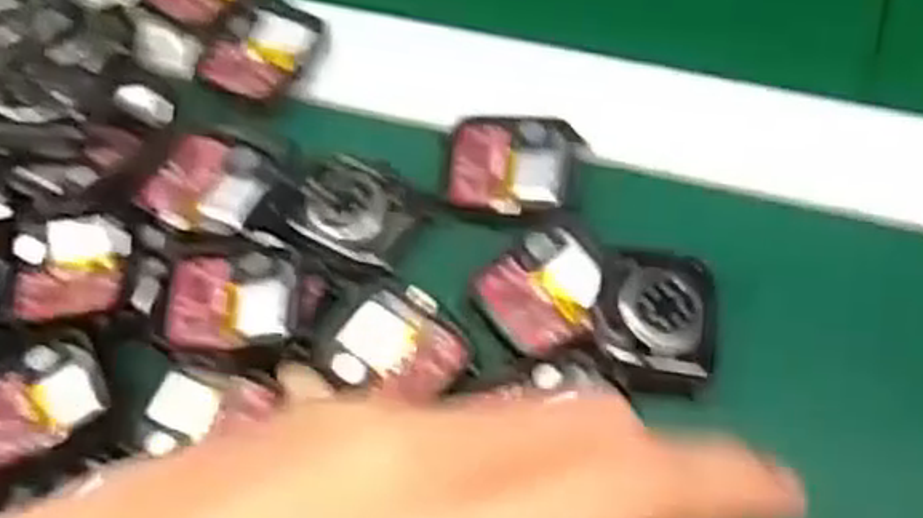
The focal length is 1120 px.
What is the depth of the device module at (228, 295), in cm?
33.9
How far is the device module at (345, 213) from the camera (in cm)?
35.9
